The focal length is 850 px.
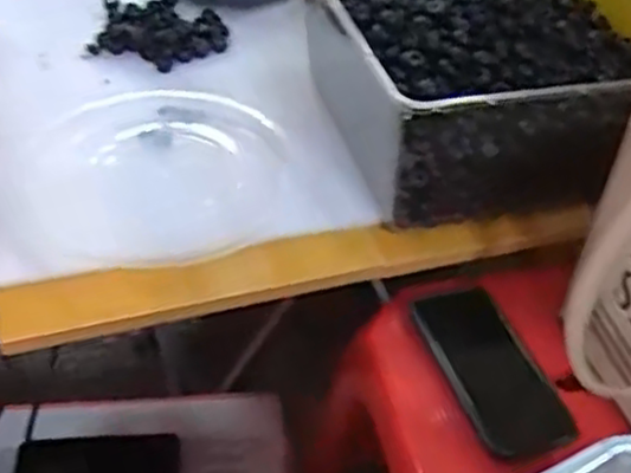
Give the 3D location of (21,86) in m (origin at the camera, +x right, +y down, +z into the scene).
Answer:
(-0.276, -0.139, 0.860)

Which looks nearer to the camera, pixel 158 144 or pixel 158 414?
pixel 158 144

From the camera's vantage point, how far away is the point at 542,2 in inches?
31.42

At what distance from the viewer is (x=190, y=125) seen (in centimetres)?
78.8

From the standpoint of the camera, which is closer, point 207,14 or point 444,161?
point 444,161

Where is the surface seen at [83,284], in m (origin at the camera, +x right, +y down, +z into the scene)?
(-0.178, 0.039, 0.681)

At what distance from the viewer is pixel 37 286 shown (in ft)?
2.23

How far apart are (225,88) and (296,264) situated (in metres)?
0.22

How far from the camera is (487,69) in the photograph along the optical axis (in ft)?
2.31

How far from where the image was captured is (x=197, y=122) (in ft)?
2.60

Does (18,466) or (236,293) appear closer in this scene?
(236,293)

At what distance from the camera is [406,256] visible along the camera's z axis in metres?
0.71

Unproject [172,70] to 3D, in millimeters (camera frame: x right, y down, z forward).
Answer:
(-137, -161, 874)

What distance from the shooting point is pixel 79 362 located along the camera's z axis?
48.38 inches

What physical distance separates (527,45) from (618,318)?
0.820ft

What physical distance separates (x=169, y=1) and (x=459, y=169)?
418 millimetres

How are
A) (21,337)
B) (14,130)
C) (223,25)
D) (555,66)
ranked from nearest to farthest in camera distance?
(21,337)
(555,66)
(14,130)
(223,25)

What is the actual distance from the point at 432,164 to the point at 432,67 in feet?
0.28

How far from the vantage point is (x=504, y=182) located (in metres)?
0.71

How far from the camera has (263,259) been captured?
0.70 m

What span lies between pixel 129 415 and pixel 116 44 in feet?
1.26

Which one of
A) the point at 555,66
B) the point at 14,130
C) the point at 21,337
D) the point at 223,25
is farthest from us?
the point at 223,25

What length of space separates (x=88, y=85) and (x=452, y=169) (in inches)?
15.06
